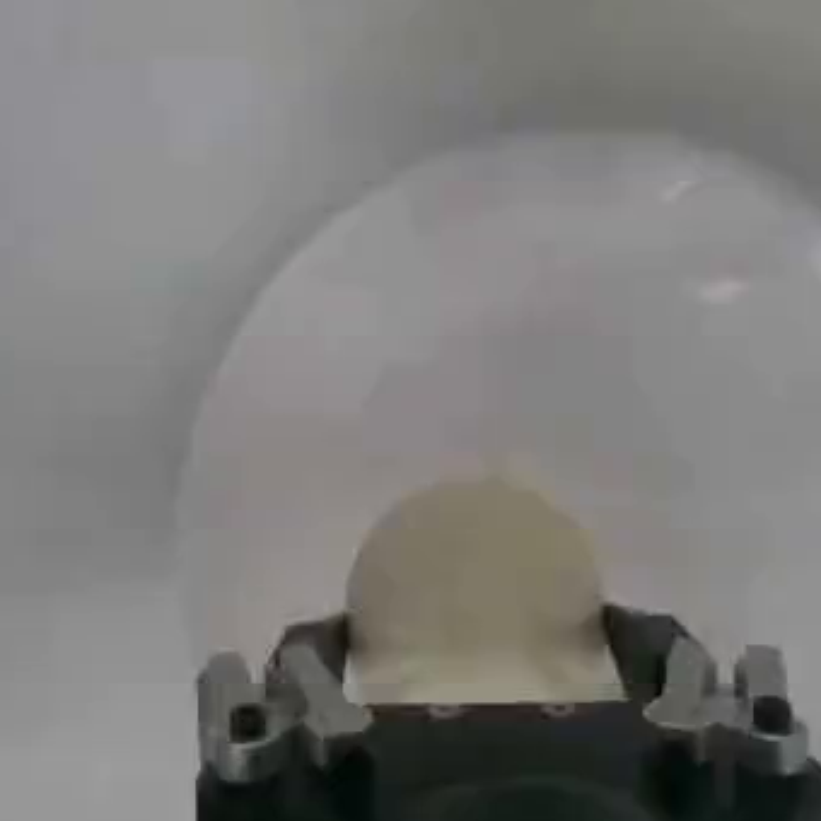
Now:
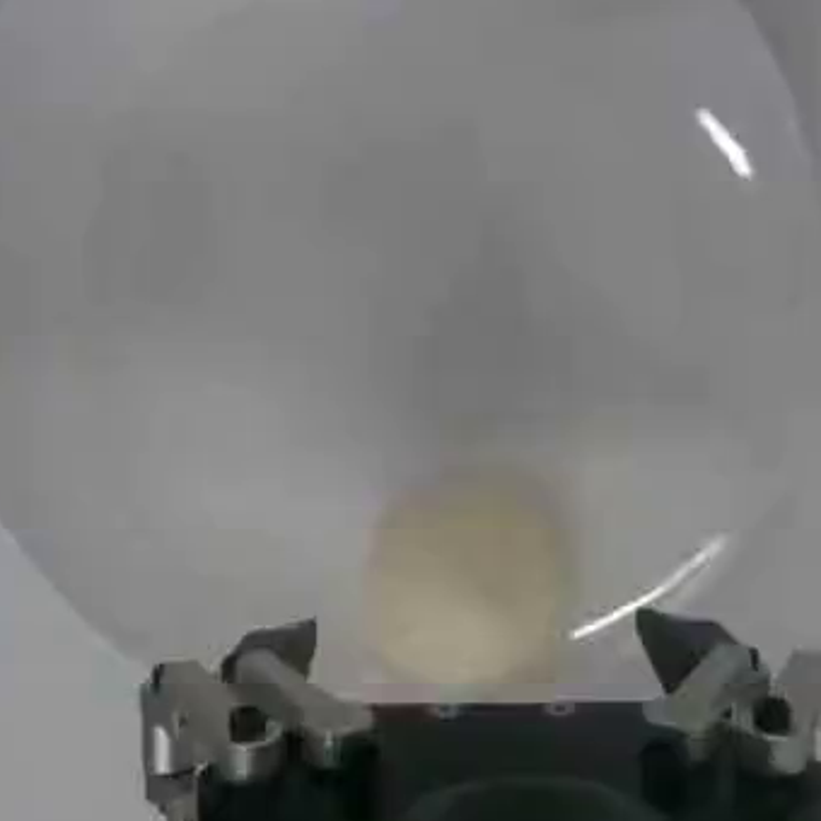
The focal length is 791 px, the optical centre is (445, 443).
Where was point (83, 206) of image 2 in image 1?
[301, 476]
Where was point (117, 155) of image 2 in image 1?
[329, 431]
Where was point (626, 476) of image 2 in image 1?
[812, 684]
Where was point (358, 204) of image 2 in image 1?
[538, 450]
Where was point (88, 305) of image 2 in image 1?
[305, 561]
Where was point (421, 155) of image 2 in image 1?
[592, 402]
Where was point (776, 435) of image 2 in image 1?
out of view
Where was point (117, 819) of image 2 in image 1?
out of view
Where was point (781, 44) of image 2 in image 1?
out of view
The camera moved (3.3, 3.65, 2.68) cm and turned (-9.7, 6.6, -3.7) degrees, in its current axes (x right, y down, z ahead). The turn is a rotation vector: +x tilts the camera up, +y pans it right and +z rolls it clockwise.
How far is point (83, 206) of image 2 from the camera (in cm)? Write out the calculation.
In image 1: (301, 476)
Lens distortion: small
Without the rotation = (301, 476) rotated by (9.7, -6.6, 3.7) degrees = (205, 328)
Shift in x = 205 - 83 = 122 px
Pixels from centre = 205 - 445 = -240 px
Depth = (focal length * move right - pixels from centre * move ahead) / shift = (791 * 3.3 - (-240) * 2.68) / 122 = (2610.3 - (-643.2)) / 122 = 3253.5 / 122 = 26.7 cm
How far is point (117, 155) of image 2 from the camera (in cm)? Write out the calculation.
In image 1: (329, 431)
Lens distortion: small
Without the rotation = (329, 431) rotated by (9.7, -6.6, 3.7) degrees = (236, 283)
Shift in y = 283 - 155 = 128 px
Pixels from centre = 283 - 443 = -160 px
Depth = (focal length * move down - pixels from centre * move ahead) / shift = (791 * 3.65 - (-160) * 2.68) / 128 = (2887.15 - (-428.8)) / 128 = 3315.95 / 128 = 25.9 cm
